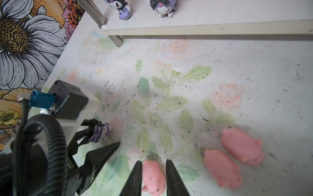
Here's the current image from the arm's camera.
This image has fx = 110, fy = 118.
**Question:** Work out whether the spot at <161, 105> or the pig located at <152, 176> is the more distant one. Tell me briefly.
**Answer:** The spot at <161, 105>, it's more distant.

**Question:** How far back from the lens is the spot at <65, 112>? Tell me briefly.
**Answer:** The spot at <65, 112> sits about 0.119 m away.

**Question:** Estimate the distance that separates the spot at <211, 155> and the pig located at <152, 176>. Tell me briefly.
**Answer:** My estimate is 0.089 m.

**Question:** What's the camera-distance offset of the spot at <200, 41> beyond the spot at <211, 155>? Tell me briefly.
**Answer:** Estimated 0.079 m.

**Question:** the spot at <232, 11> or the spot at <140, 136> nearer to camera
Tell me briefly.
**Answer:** Looks like the spot at <232, 11>.

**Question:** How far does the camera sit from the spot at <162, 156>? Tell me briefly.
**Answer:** Around 0.190 m.

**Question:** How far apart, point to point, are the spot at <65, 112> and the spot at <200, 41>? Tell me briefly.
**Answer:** Straight line: 0.255 m.

